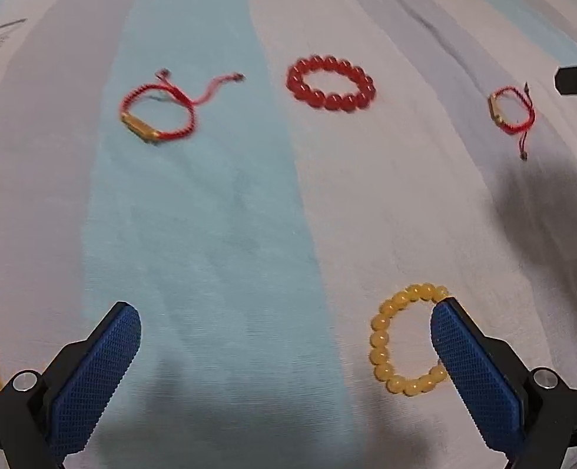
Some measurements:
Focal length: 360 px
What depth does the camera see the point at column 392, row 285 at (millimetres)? 211 mm
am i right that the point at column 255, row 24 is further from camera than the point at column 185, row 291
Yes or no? yes
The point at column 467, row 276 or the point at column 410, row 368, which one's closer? the point at column 410, row 368
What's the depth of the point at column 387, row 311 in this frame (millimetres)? 201 mm
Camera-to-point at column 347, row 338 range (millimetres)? 195 mm
